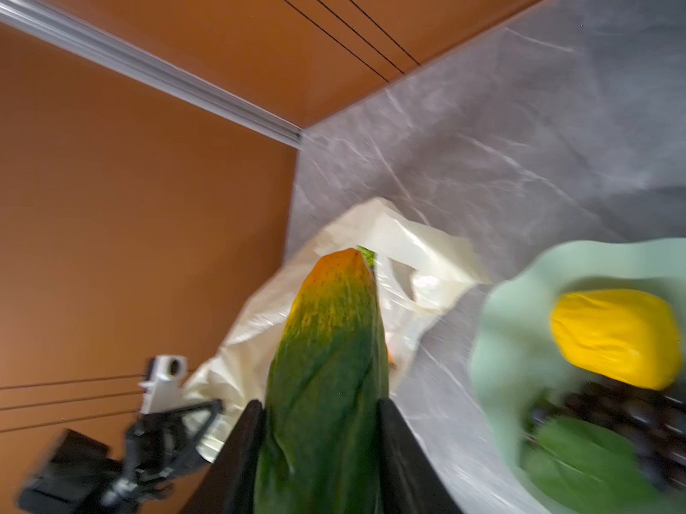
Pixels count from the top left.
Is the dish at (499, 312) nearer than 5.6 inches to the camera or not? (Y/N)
N

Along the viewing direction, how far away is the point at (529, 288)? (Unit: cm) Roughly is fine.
29 centimetres

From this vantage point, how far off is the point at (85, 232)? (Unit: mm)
549 millimetres

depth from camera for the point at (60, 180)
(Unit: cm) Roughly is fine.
52 centimetres

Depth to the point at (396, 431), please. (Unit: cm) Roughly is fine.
8 centimetres

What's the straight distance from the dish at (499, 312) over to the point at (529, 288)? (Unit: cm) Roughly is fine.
4 centimetres

